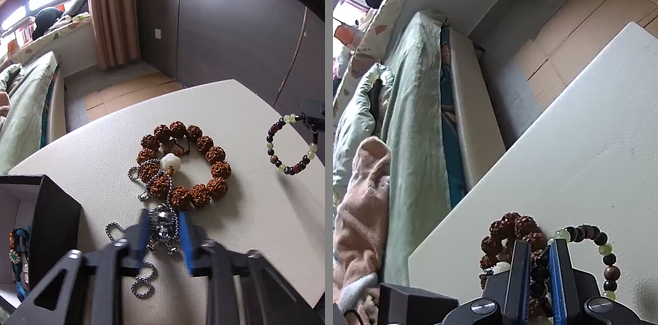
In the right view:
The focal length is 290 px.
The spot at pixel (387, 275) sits 19.2 inches from the camera.
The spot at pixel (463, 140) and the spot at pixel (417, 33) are 25.1 inches apart.
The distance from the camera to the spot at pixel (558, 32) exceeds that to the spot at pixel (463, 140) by 11.0 inches.
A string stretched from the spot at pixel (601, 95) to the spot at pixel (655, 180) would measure 3.5 inches.
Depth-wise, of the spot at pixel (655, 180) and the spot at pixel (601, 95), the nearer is the spot at pixel (655, 180).
